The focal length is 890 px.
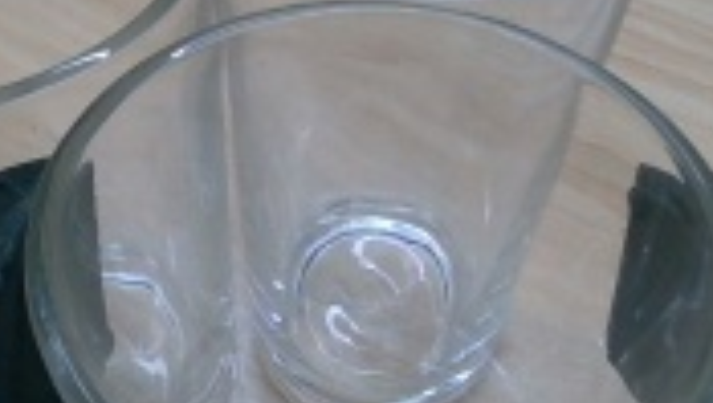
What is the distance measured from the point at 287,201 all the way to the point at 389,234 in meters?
0.01

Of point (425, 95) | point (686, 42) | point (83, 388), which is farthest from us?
point (686, 42)

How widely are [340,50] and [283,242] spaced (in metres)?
0.03

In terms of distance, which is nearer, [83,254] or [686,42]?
[83,254]

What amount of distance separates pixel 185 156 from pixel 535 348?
51 mm

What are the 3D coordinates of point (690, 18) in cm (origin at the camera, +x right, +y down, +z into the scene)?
(10.2, -5.7, 28.1)

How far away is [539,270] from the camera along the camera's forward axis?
0.347 ft

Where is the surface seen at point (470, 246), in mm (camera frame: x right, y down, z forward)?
(14, 6, 112)

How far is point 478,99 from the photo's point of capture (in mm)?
95

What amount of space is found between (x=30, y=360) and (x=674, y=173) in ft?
0.20

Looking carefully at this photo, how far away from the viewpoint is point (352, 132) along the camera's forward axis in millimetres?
99

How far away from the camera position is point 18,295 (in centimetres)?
7.5

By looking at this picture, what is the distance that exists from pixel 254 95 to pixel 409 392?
68 mm

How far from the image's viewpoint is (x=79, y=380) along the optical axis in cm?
6.4

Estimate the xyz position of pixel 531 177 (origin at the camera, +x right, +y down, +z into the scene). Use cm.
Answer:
(1.9, -0.3, 9.9)

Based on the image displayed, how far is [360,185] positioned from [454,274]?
0.066 ft

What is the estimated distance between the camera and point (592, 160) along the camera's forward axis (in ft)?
0.31

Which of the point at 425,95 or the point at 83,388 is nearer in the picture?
the point at 83,388

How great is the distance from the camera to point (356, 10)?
8.8cm

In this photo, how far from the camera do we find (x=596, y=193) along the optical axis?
0.10m

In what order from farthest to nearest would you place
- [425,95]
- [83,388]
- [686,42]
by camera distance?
[686,42] > [425,95] > [83,388]

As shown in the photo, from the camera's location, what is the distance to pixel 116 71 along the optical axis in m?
0.08
